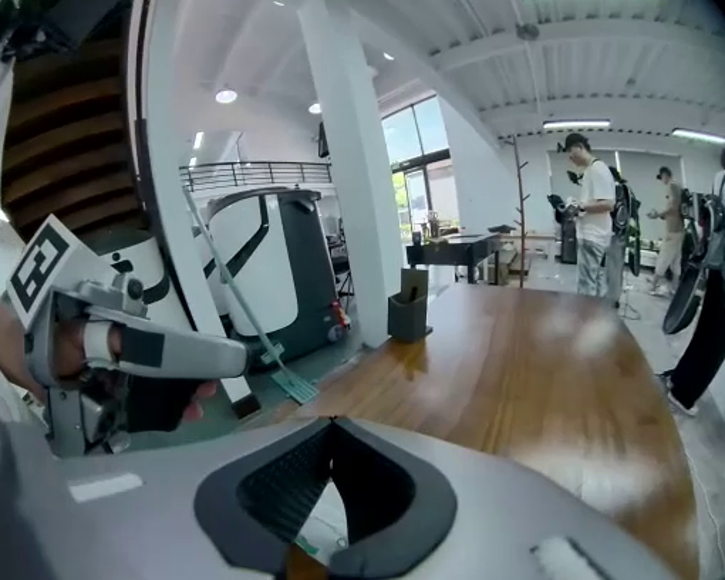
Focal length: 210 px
How far is the surface at (306, 144) from where the picture was taken (centimeters)?
608.6 centimeters.
camera to the surface at (341, 361) longer than camera to the surface at (140, 327)?
Yes.
how far away is the surface at (485, 351) from the camera in this shot
Use centimeters.
41.3 centimeters.
how far between the surface at (341, 361) and the surface at (485, 351)
Use centimeters.
92.5 centimeters.
